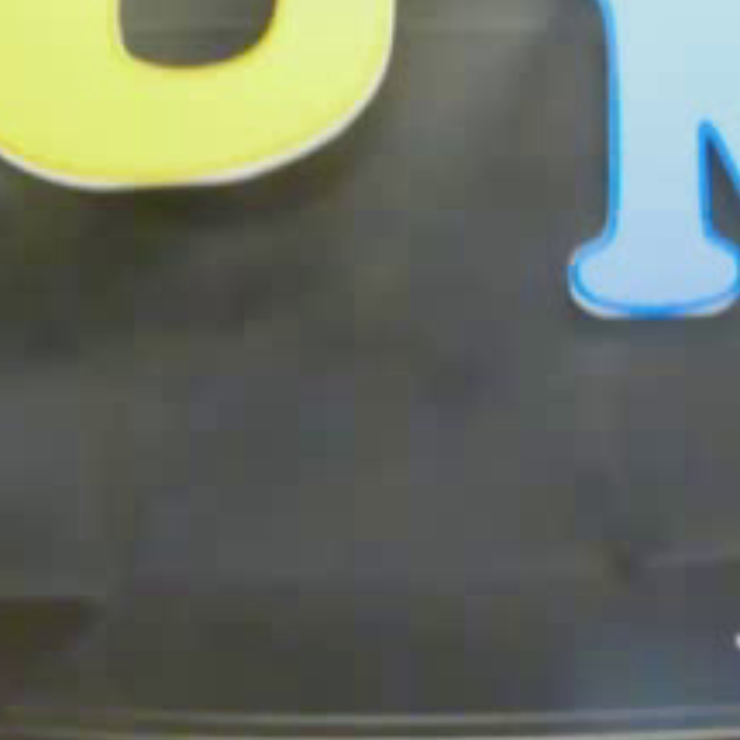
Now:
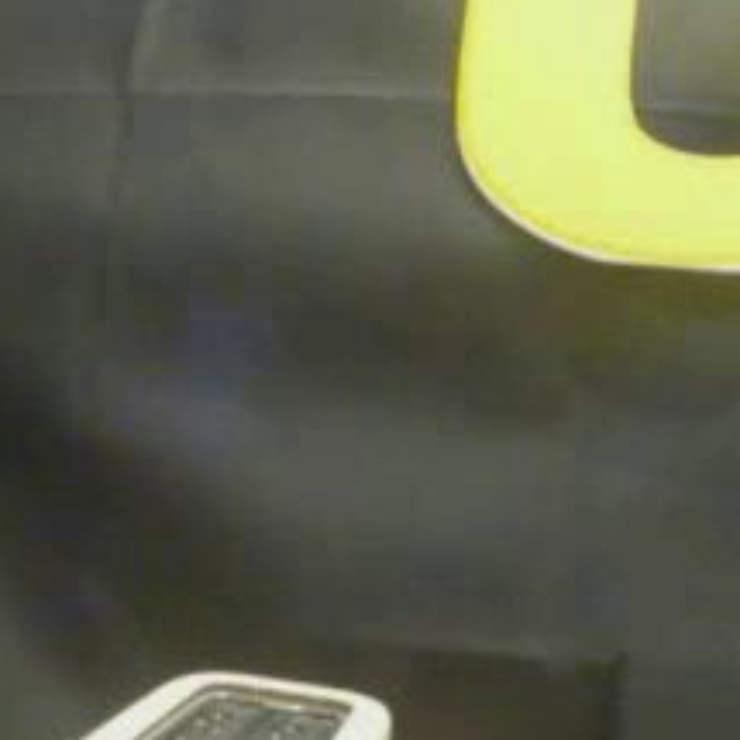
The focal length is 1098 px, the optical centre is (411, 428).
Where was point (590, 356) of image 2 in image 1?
[95, 286]
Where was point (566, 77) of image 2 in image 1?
[56, 11]
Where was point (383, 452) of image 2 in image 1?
out of view
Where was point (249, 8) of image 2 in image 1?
out of view
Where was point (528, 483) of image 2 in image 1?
[52, 422]
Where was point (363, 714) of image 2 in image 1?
out of view
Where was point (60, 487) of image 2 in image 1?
out of view
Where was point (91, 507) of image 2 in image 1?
out of view
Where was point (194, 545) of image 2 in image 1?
out of view
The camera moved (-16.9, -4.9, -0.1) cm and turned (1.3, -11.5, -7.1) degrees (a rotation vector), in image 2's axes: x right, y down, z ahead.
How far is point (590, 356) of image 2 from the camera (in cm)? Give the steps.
Same point in image 1: (95, 286)
Lens distortion: too large to triangulate
Depth ≈ 71.7 cm
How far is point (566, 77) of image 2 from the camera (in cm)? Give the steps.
Same point in image 1: (56, 11)
Lens distortion: too large to triangulate
Depth ≈ 71.8 cm
